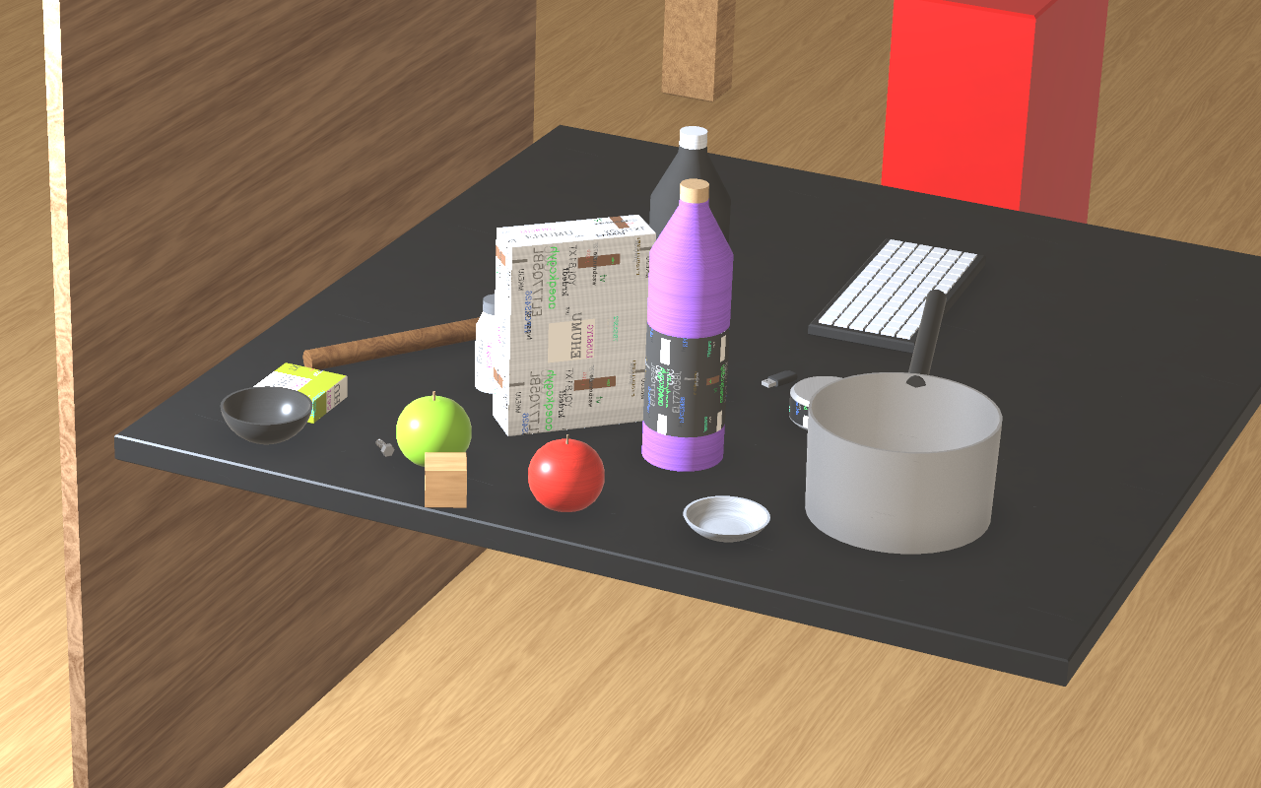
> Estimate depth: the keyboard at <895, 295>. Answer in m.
The depth is 4.03 m.
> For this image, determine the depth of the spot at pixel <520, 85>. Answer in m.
4.54 m, roughly.
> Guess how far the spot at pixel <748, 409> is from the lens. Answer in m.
That's 3.75 m.
